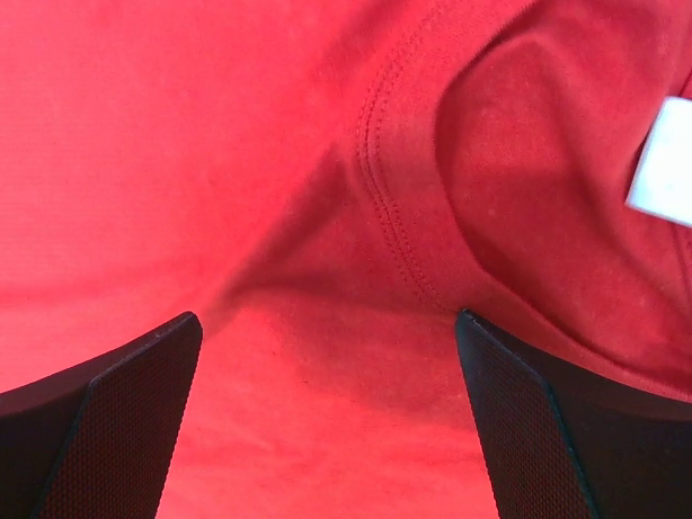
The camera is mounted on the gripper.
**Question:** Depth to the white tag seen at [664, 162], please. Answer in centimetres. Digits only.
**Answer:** 11.3

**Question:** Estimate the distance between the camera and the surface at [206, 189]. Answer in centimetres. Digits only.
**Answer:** 16.0

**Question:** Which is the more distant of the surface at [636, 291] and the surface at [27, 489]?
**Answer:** surface at [636, 291]

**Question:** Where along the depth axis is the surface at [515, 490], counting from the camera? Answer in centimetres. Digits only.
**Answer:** 10.0

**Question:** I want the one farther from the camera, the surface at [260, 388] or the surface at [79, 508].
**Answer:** surface at [260, 388]

